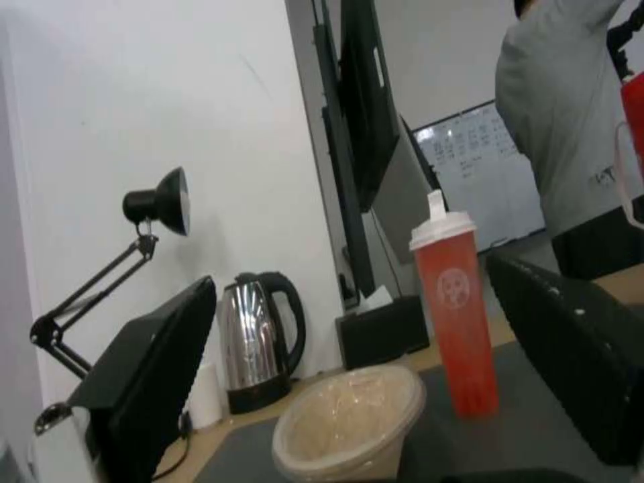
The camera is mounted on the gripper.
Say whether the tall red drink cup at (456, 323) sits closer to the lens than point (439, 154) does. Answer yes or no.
yes

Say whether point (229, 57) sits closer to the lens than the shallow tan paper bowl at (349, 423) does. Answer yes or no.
no

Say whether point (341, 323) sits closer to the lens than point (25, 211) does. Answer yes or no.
yes

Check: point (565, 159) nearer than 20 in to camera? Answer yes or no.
no

